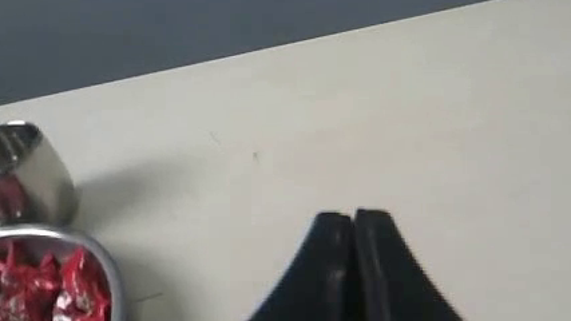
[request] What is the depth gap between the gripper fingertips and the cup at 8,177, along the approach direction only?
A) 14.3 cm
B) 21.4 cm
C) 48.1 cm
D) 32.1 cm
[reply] D
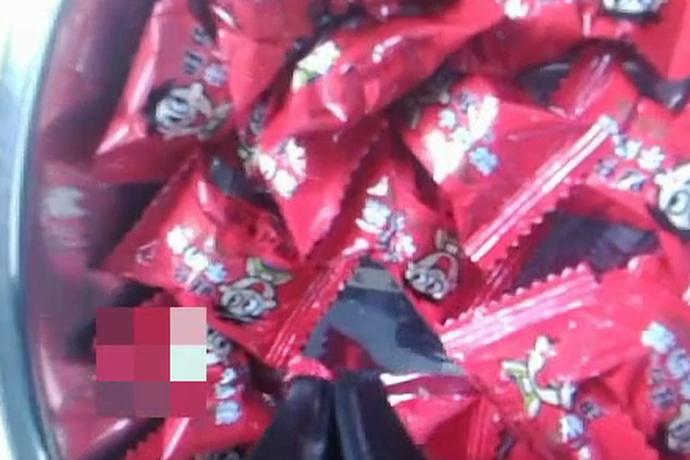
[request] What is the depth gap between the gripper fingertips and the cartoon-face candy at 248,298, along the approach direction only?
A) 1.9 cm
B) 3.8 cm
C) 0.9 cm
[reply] B
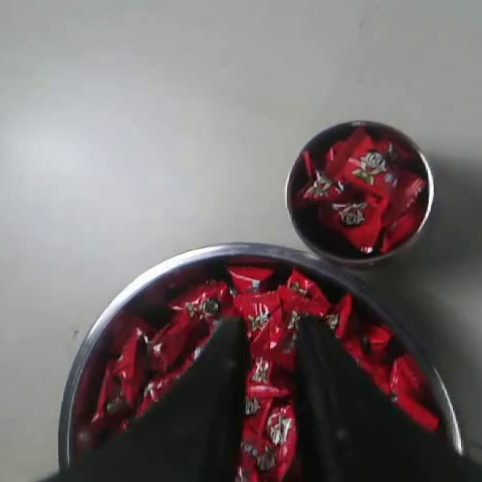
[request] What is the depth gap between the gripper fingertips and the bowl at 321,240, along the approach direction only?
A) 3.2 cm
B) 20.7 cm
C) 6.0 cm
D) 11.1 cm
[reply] D
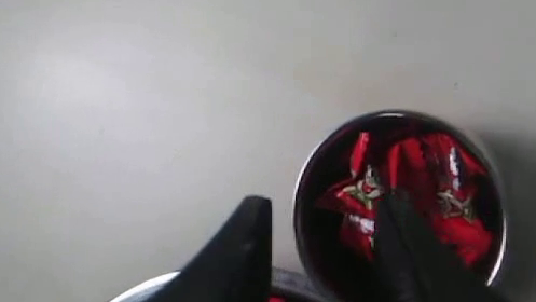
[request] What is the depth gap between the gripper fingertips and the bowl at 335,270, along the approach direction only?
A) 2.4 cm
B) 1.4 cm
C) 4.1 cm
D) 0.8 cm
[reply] C
